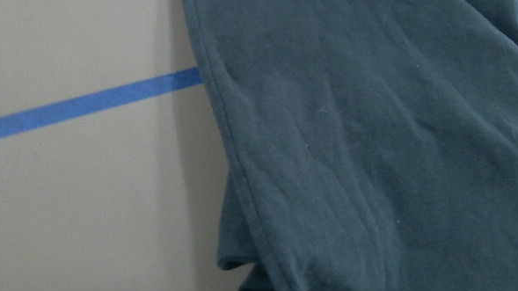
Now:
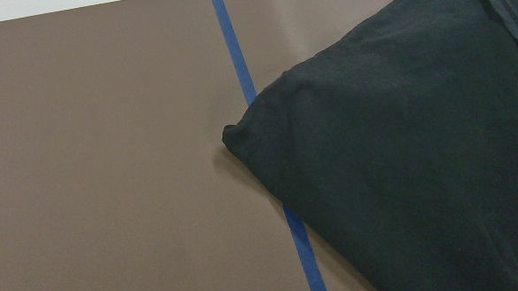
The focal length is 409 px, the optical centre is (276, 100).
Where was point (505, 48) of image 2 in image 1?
out of view
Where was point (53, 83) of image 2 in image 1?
out of view
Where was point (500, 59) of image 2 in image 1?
out of view
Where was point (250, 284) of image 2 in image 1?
out of view
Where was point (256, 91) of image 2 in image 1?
out of view
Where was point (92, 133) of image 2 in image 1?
out of view
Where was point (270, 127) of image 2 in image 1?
out of view
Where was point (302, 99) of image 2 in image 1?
out of view
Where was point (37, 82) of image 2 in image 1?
out of view
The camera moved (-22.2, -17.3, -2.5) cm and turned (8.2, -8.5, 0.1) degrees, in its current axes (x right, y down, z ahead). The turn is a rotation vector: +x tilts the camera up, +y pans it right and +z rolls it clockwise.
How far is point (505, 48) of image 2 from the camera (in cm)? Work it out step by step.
Same point in image 1: out of view, so can't triangulate
Estimated depth ≈ 35.6 cm
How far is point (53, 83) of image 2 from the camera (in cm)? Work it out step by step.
Same point in image 1: out of view, so can't triangulate
Estimated depth ≈ 31.9 cm
